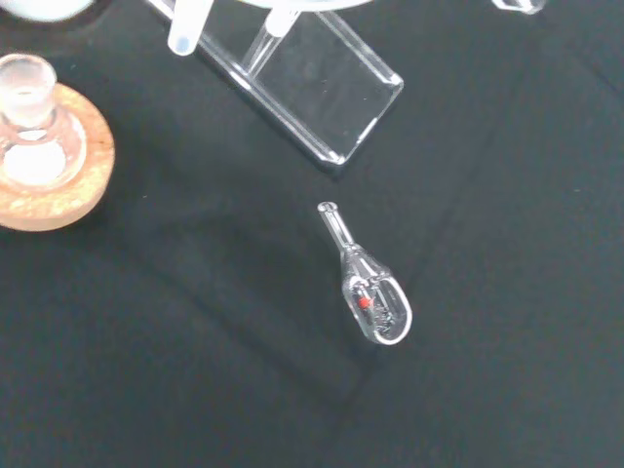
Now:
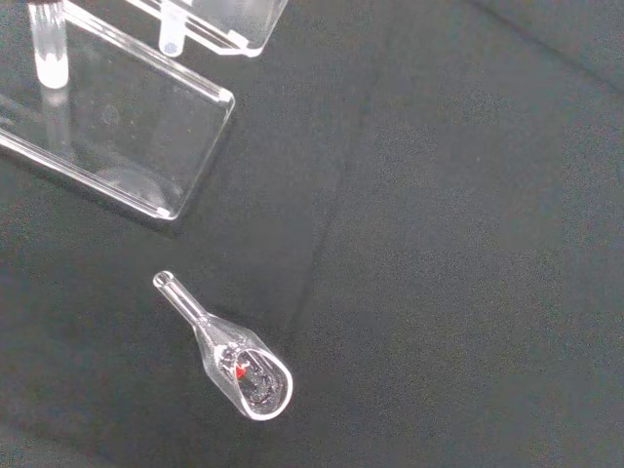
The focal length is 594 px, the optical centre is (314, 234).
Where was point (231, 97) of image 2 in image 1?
[400, 82]
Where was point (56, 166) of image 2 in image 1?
[260, 98]
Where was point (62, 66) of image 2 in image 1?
[291, 20]
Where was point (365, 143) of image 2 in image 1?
[494, 151]
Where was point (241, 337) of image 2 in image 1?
[379, 270]
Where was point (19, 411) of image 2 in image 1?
[199, 278]
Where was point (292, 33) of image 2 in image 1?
[455, 47]
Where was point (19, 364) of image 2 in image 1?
[207, 241]
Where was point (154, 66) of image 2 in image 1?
[346, 44]
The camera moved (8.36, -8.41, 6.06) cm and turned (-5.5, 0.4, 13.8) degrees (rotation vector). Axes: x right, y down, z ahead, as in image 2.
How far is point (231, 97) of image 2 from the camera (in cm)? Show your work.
Match in image 1: (400, 82)
Lens distortion: small
Without the rotation = (400, 82) rotated by (5.5, -0.4, -13.8) degrees = (352, 4)
Parallax in x = 352 - 231 = 121 px
Pixels from centre = 352 - 314 = 38 px
Depth = (focal length * move right - pixels from centre * move ahead) / parallax = (594 * 8.36 - 38 * 6.06) / 121 = (4965.84 - 230.28) / 121 = 4735.56 / 121 = 39.1 cm
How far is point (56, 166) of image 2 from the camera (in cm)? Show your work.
Match in image 1: (260, 98)
Lens distortion: small
Without the rotation = (260, 98) rotated by (5.5, -0.4, -13.8) degrees = (216, 55)
Parallax in x = 216 - 56 = 160 px
Pixels from centre = 216 - 314 = -98 px
Depth = (focal length * move right - pixels from centre * move ahead) / parallax = (594 * 8.36 - (-98) * 6.06) / 160 = (4965.84 - (-593.88)) / 160 = 5559.72 / 160 = 34.7 cm
